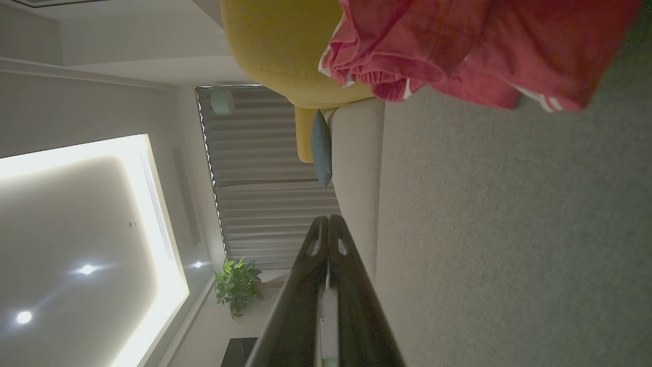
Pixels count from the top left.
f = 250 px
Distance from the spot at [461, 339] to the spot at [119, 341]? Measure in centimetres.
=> 331.2 cm
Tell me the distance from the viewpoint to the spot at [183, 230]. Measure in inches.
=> 143.7 in
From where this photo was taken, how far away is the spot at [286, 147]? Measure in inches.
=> 150.1 in
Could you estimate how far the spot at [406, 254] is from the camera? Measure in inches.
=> 11.8 in
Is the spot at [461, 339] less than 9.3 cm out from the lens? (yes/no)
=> No
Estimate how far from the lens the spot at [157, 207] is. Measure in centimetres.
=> 300.7 cm
